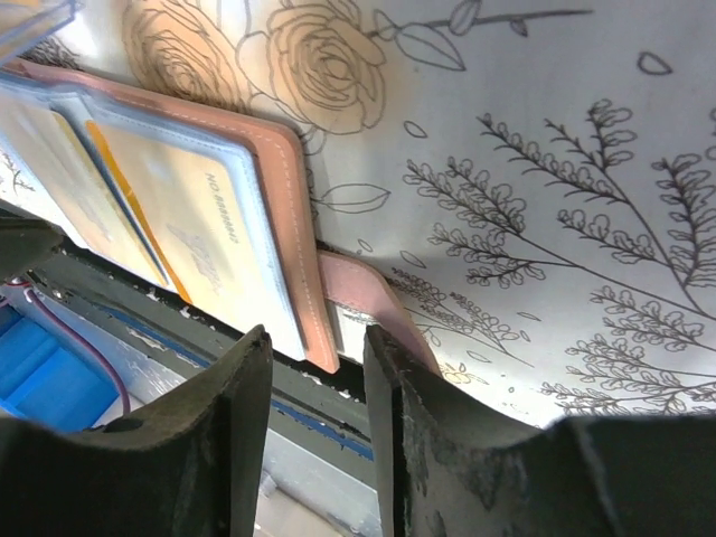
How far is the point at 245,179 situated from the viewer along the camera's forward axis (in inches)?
4.50

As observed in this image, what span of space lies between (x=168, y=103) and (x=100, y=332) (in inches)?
14.69

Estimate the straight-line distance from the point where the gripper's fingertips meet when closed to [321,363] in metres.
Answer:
0.028

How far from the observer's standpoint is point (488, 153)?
8.7 centimetres

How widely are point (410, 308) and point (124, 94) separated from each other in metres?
0.095

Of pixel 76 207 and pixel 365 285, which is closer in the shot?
pixel 365 285

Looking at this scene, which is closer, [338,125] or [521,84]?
[521,84]

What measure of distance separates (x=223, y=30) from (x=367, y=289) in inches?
2.84

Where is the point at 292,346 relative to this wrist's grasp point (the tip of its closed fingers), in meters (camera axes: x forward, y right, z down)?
(0.021, -0.011, 0.008)

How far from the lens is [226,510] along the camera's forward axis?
78 millimetres

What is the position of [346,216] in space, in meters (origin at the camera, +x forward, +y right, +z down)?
(0.120, -0.003, -0.013)

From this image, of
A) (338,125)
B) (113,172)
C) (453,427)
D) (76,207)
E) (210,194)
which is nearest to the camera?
(453,427)

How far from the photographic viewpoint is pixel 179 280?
181 millimetres

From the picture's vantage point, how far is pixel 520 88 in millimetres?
75

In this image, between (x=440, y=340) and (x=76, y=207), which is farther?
(x=76, y=207)

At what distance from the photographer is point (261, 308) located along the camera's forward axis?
16.1cm

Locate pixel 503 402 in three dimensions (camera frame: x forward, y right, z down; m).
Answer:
(0.146, 0.043, 0.040)

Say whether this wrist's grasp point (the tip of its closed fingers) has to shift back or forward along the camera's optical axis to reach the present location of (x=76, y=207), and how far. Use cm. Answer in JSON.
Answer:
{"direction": "forward", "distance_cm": 3.7}

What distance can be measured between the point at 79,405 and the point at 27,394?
0.083m

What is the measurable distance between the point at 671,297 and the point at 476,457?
65 millimetres

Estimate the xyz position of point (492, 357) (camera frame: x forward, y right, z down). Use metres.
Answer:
(0.132, 0.036, 0.024)

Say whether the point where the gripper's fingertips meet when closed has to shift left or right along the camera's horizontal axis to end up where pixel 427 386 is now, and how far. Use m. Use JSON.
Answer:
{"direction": "right", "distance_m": 0.026}

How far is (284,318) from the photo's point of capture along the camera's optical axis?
0.515 ft

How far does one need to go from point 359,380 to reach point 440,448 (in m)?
0.146

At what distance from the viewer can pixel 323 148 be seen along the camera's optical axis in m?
0.106

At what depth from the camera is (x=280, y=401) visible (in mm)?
272

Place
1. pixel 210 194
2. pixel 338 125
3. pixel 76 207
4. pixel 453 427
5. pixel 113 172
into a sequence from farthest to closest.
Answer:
1. pixel 76 207
2. pixel 113 172
3. pixel 210 194
4. pixel 338 125
5. pixel 453 427
